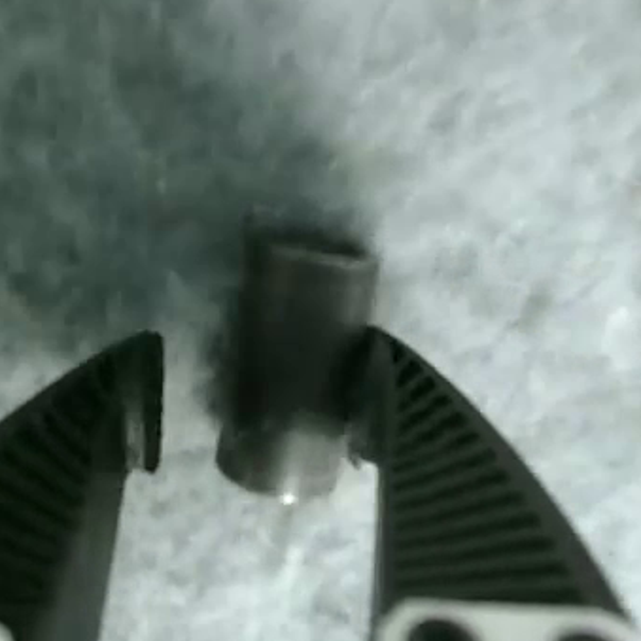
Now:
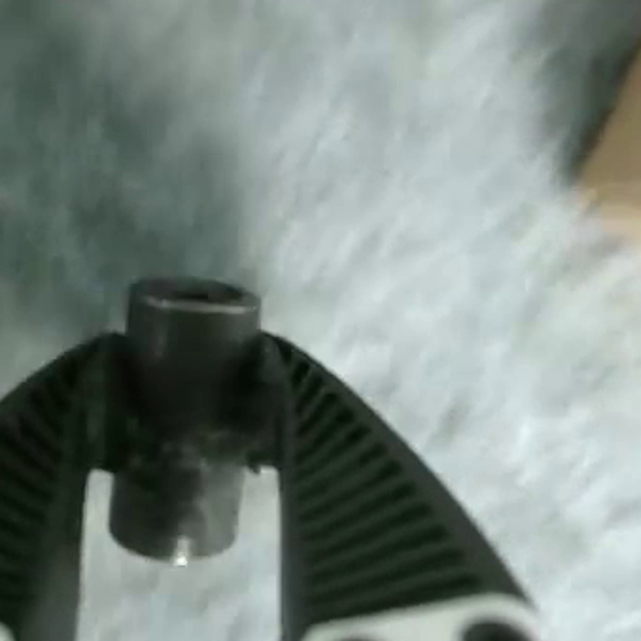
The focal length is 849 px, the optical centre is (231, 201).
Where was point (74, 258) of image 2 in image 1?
[115, 122]
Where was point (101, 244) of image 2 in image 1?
[145, 108]
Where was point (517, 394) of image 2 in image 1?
[609, 282]
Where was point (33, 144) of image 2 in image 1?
out of view
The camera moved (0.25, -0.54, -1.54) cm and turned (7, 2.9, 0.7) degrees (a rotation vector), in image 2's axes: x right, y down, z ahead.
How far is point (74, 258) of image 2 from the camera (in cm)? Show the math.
In image 1: (115, 122)
Lens distortion: small
With the camera's turn undone = (115, 122) rotated by (-7, -2.9, -0.7) degrees = (71, 227)
Shift in y = 227 - 258 = -31 px
Pixels from centre = 227 - 201 = 26 px
Depth = (focal length * move down - pixels from centre * move ahead) / shift = (849 * (-0.54) - 26 * (-1.54)) / (-31) = (-458.46 - (-40.04)) / (-31) = -418.42 / (-31) = 13.5 cm
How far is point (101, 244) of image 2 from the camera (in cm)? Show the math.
In image 1: (145, 108)
Lens distortion: small
With the camera's turn undone = (145, 108) rotated by (-7, -2.9, -0.7) degrees = (101, 213)
Shift in y = 213 - 244 = -31 px
Pixels from centre = 213 - 201 = 12 px
Depth = (focal length * move down - pixels from centre * move ahead) / shift = (849 * (-0.54) - 12 * (-1.54)) / (-31) = (-458.46 - (-18.48)) / (-31) = -439.98 / (-31) = 14.2 cm
